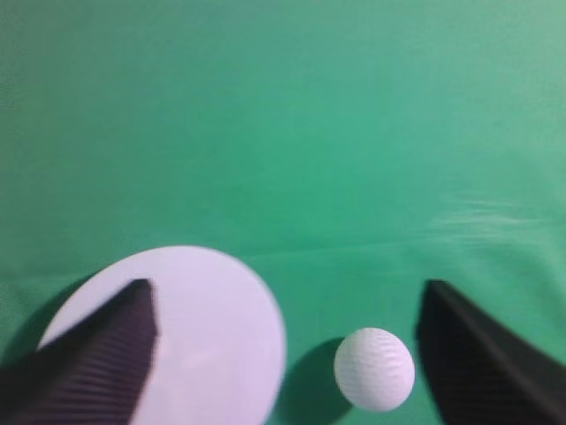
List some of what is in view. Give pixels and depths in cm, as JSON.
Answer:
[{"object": "white dimpled ball", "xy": [374, 370], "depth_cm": 20.7}, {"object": "flat white plate", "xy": [221, 336], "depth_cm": 21.4}, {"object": "green table cloth", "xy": [336, 150], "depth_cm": 23.3}]

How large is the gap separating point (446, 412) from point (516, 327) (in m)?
0.183

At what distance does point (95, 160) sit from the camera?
0.685 ft

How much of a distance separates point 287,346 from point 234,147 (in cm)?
10.6

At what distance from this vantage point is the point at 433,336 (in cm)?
10.4

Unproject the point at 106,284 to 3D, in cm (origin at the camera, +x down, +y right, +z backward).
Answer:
(3.9, -7.9, -19.7)

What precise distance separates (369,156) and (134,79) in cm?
12.6

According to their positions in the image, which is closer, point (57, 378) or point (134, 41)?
point (57, 378)

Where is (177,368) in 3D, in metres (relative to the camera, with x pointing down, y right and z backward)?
(0.081, -0.050, -0.208)

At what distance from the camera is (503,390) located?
0.075 m

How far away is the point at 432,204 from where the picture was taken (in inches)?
9.58

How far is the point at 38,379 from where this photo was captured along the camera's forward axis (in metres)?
0.070

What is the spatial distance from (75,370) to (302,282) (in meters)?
0.162

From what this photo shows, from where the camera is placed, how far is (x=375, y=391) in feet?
0.675

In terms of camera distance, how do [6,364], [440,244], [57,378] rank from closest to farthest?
[57,378], [6,364], [440,244]

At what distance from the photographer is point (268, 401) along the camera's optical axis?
8.65 inches

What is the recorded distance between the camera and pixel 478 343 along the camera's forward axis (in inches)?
3.40

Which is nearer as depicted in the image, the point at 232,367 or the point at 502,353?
the point at 502,353
